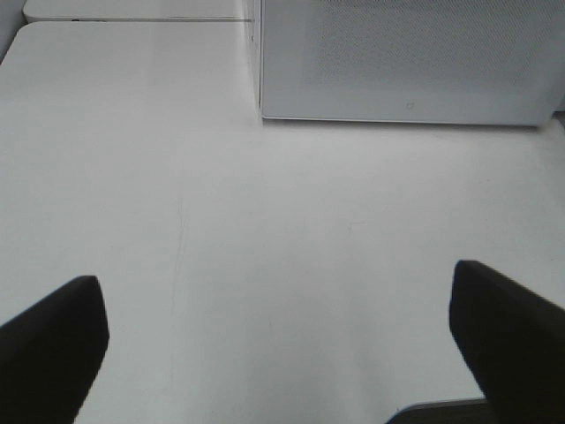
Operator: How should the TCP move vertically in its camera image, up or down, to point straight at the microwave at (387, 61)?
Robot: Up
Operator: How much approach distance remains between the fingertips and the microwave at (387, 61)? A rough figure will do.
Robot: 0.39 meters
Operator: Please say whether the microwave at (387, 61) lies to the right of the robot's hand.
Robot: Yes
